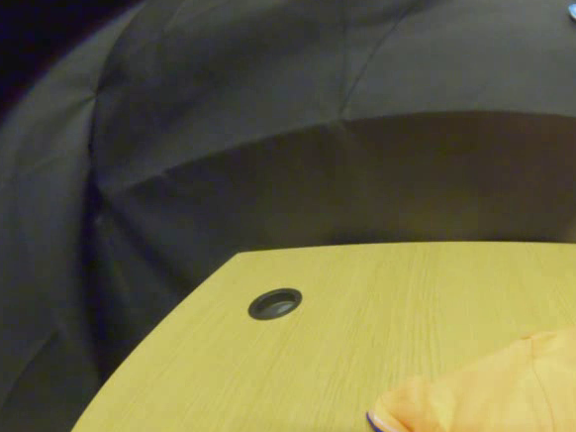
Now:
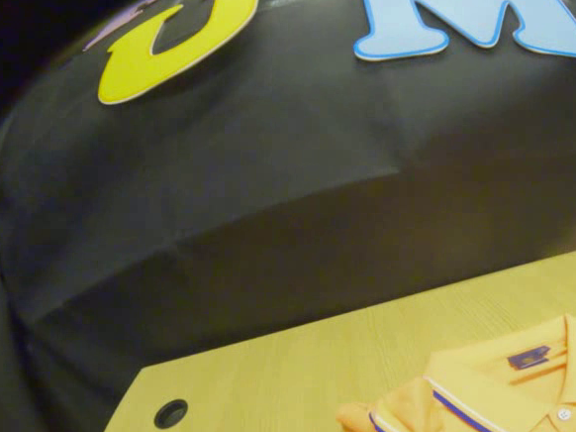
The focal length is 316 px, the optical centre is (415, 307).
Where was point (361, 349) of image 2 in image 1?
[533, 280]
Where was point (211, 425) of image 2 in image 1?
[327, 324]
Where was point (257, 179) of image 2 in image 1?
[457, 83]
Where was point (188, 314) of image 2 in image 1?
[320, 203]
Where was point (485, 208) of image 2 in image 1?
out of view
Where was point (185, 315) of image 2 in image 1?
[316, 204]
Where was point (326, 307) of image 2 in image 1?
[485, 232]
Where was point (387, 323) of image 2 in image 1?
[556, 263]
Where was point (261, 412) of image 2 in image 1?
[413, 319]
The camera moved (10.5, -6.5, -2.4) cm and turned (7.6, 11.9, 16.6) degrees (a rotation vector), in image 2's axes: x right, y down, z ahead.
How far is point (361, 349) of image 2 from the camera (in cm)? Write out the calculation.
Match in image 1: (533, 280)
Lens distortion: too large to triangulate
Depth by eye ~ 34.2 cm
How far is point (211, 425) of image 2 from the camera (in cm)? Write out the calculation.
Match in image 1: (327, 324)
Lens distortion: too large to triangulate
Depth by eye ~ 25.3 cm
